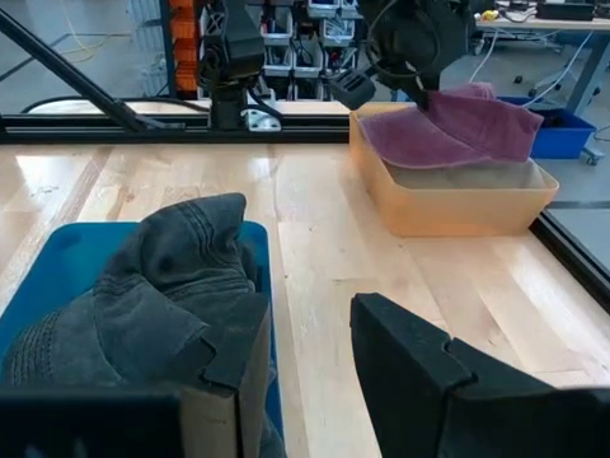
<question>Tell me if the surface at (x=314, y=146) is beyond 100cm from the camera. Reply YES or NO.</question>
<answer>NO</answer>
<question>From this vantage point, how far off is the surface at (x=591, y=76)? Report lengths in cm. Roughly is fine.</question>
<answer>270cm or so.</answer>
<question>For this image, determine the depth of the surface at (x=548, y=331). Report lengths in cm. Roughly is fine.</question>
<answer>38cm or so.</answer>
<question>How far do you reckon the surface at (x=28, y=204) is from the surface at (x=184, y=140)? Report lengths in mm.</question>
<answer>My estimate is 241mm.</answer>
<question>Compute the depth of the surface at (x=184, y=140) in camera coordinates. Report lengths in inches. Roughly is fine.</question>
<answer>The depth is 25in.</answer>
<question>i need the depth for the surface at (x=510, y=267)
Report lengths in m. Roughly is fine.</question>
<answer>That's 0.45m.</answer>
